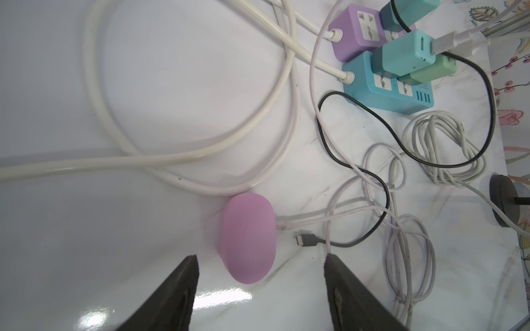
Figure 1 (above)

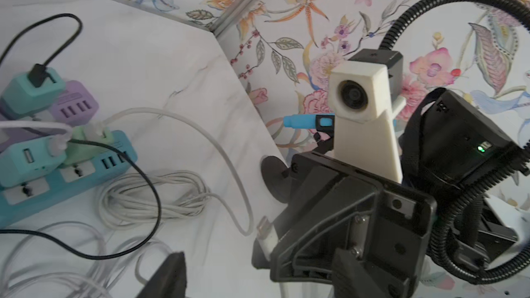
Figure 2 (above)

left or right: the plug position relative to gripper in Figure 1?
right

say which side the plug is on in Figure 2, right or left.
left

